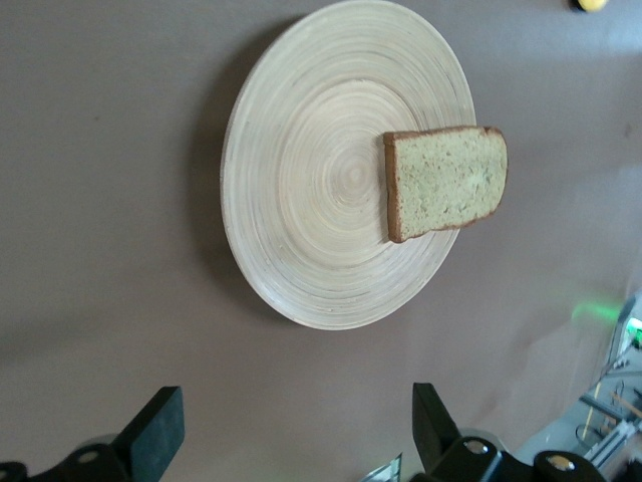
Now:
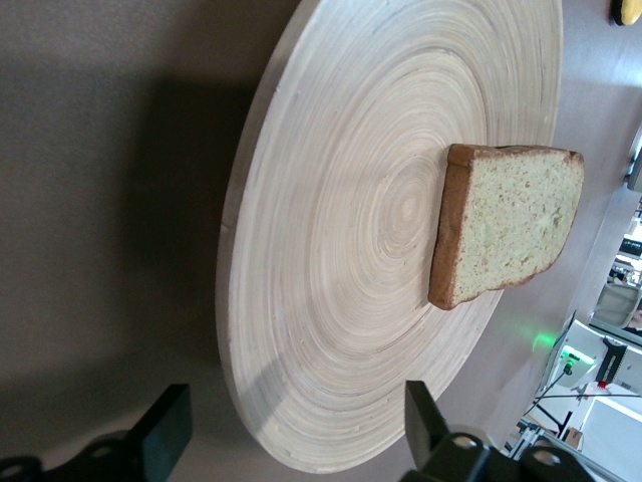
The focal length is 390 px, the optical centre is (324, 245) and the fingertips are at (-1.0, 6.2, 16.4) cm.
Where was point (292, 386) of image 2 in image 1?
[274, 268]
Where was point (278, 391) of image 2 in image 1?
[264, 266]
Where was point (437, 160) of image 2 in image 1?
[374, 143]
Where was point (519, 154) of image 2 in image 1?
[433, 133]
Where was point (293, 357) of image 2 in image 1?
[274, 253]
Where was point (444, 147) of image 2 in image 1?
[378, 134]
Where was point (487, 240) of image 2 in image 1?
[422, 194]
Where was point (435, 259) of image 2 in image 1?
[388, 209]
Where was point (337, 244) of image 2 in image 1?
[300, 195]
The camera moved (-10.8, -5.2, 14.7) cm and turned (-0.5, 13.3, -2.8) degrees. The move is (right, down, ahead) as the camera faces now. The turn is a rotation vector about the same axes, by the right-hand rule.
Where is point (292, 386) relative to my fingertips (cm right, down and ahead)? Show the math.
Match in image 1: (274, 268)
Lens distortion: small
With the camera's turn undone = (274, 268) rotated by (0.5, -13.3, 2.8) degrees = (176, 261)
Disparity in y = 261 - 386 = -125 px
Pixels from centre = 261 - 245 = 16 px
Depth = (focal length * move down - pixels from centre * move ahead) / disparity = (390 * (-5.2) - 16 * 14.7) / (-125) = (-2028 - 235.2) / (-125) = -2263.2 / (-125) = 18.1 cm
Right of the camera = (x - centre x) * depth / focal length = (292 - 324) * 18.1 / 390 = -1.5 cm
Down from the camera = (y - centre y) * depth / focal length = (386 - 245) * 18.1 / 390 = 6.5 cm
From the fingertips = (right, down, depth) - fingertips = (-1.5, 6.5, 18.1) - (-1.0, 6.2, 16.4) = (-0.5, 0.3, 1.7) cm
Between the fingers? no
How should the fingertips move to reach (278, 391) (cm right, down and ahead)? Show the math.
Match in image 1: (264, 266)
Lens distortion: small
With the camera's turn undone = (264, 266) rotated by (0.5, -13.3, 2.8) degrees = (165, 258)
Disparity in y = 258 - 391 = -133 px
Pixels from centre = 258 - 245 = 13 px
Depth = (focal length * move down - pixels from centre * move ahead) / disparity = (390 * (-5.2) - 13 * 14.7) / (-133) = (-2028 - 191.1) / (-133) = -2219.1 / (-133) = 16.7 cm
Right of the camera = (x - centre x) * depth / focal length = (278 - 324) * 16.7 / 390 = -2.0 cm
Down from the camera = (y - centre y) * depth / focal length = (391 - 245) * 16.7 / 390 = 6.3 cm
From the fingertips = (right, down, depth) - fingertips = (-2.0, 6.3, 16.7) - (-1.0, 6.2, 16.4) = (-1.0, 0.1, 0.3) cm
Between the fingers? yes
